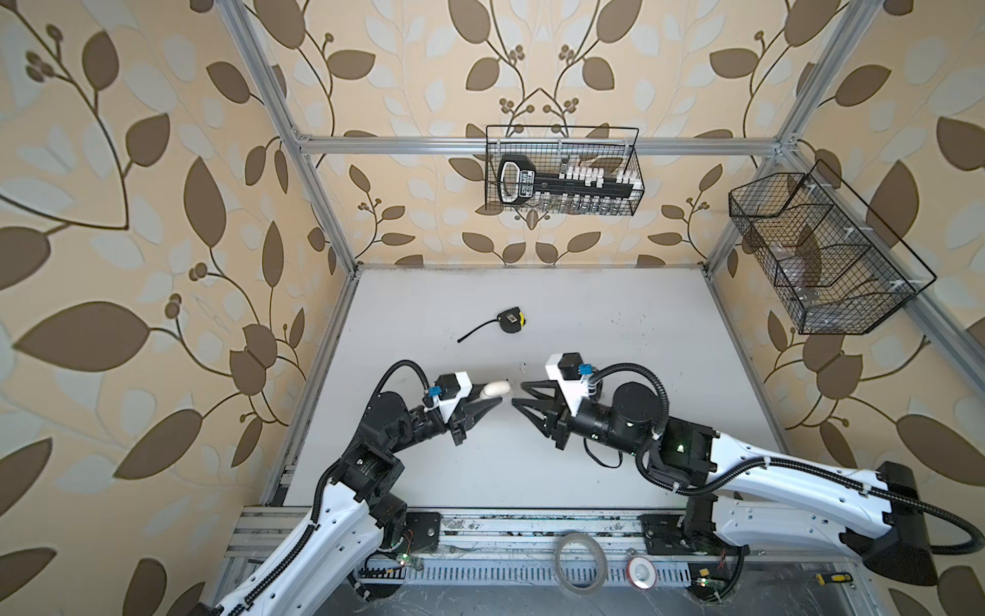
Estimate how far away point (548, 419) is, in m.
0.565
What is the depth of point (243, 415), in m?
0.780
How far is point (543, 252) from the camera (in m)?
1.223
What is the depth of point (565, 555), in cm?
72.9
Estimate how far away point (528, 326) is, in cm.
107.8
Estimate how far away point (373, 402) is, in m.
0.561
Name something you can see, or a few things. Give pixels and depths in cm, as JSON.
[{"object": "black yellow tape measure", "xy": [511, 321], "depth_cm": 105.1}, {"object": "small white tape roll", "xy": [639, 569], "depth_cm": 70.7}, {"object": "grey tape roll", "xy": [588, 539], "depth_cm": 70.7}, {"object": "aluminium base rail", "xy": [466, 535], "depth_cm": 76.4}]
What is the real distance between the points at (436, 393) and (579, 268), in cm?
77.6
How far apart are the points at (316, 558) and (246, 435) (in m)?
0.428
